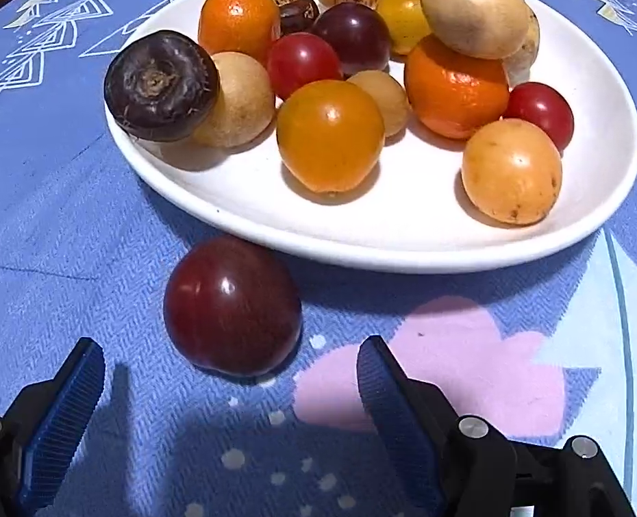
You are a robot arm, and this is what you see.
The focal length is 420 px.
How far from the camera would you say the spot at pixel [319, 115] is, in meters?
Approximately 0.131 m.
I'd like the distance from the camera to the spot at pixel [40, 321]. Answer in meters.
Around 0.136 m.
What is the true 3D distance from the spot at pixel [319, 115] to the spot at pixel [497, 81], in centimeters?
They're about 7.4 cm apart.
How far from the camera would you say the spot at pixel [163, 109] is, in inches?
5.1 in or so.
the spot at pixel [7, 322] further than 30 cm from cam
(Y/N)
N.
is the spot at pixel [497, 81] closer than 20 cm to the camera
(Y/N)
Y.
